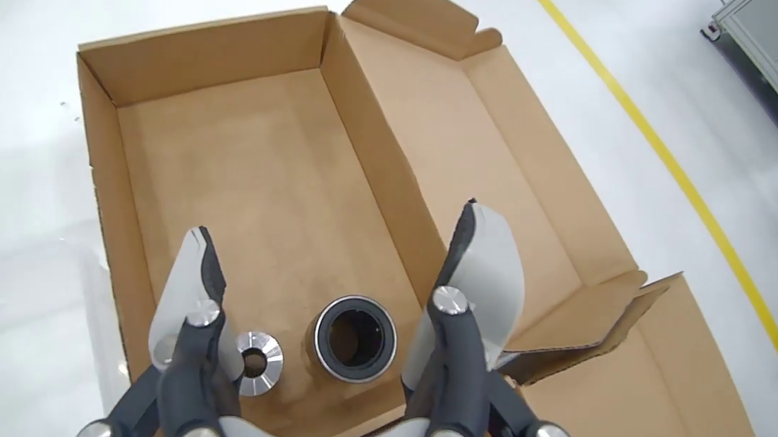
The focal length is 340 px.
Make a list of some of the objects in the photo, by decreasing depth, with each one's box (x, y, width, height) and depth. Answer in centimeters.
- black cylindrical part: [306, 295, 91, 88]; 25.2 cm
- silver metal ring: [236, 331, 48, 65]; 21.2 cm
- silver metal ring: [307, 295, 90, 88]; 21.1 cm

